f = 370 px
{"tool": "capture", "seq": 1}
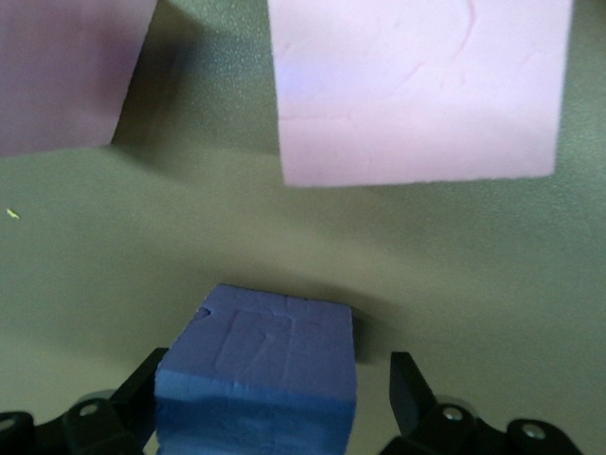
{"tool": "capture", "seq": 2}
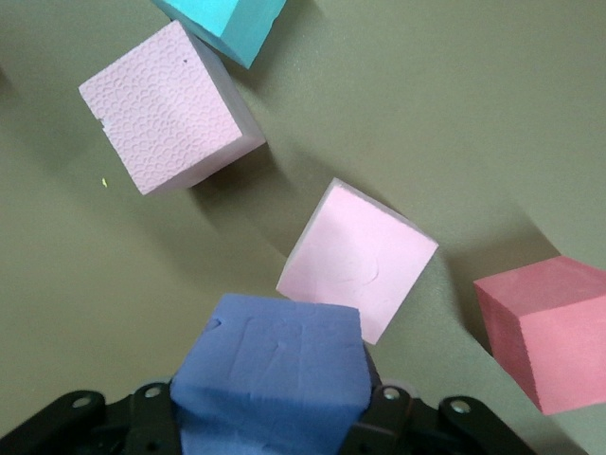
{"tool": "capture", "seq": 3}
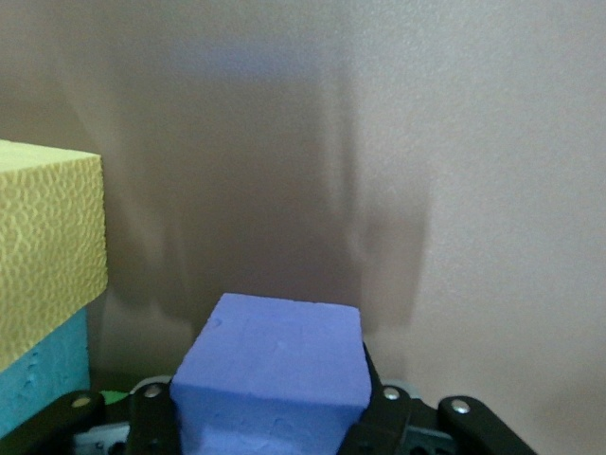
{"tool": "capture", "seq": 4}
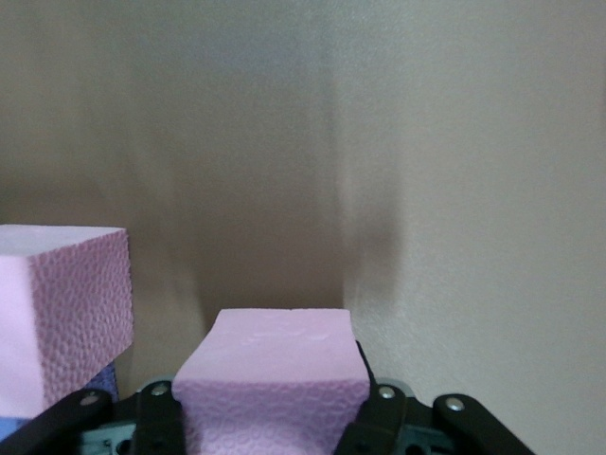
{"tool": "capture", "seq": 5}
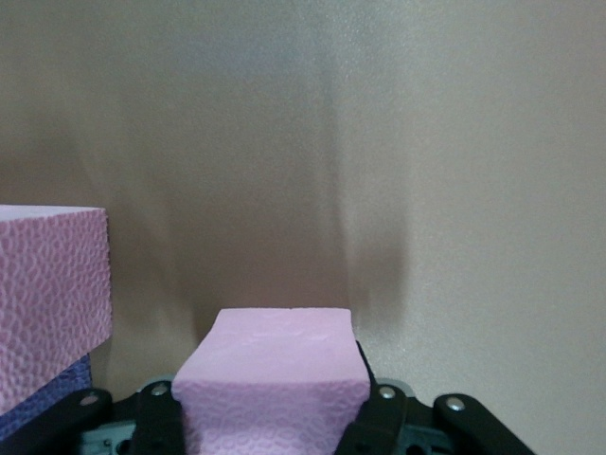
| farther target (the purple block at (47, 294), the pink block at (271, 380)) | the purple block |
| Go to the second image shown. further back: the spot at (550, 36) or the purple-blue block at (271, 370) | the spot at (550, 36) |
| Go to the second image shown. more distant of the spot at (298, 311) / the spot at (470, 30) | the spot at (470, 30) |
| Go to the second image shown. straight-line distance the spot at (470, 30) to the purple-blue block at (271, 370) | 21.9 centimetres |
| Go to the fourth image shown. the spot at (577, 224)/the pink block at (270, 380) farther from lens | the spot at (577, 224) |
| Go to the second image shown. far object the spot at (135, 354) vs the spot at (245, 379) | the spot at (135, 354) |
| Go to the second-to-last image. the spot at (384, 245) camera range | 17.1 centimetres |
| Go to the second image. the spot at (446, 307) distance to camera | 24.7 centimetres |
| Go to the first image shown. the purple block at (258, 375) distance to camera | 10.9 centimetres |
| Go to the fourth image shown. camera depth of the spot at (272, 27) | 15.8 centimetres |
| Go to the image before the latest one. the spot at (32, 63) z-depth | 16.6 centimetres |
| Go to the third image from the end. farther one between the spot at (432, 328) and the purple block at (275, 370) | the spot at (432, 328) |
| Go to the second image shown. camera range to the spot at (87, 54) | 23.1 centimetres |
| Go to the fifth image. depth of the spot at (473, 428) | 9.6 centimetres |
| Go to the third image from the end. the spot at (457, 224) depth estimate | 14.2 centimetres |
